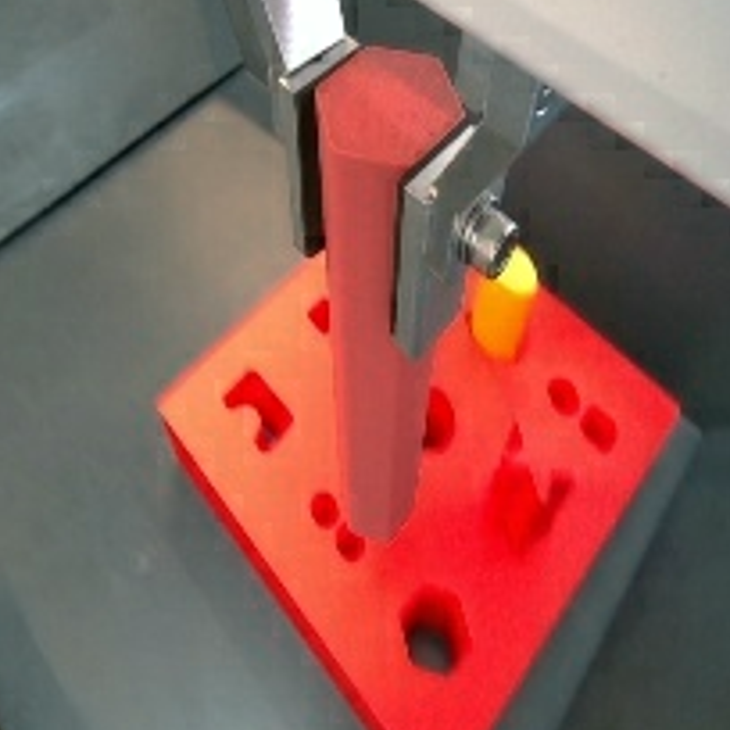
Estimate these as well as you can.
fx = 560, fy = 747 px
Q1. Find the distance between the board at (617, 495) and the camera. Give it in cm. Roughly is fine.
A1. approx. 32 centimeters

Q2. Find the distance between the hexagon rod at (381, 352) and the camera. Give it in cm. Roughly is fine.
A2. approx. 15 centimeters

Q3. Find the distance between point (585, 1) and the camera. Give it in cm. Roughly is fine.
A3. approx. 7 centimeters

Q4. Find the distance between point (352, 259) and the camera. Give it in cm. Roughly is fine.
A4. approx. 13 centimeters

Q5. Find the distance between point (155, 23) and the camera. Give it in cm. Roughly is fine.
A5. approx. 53 centimeters

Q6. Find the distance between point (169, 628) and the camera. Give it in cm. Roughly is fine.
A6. approx. 33 centimeters

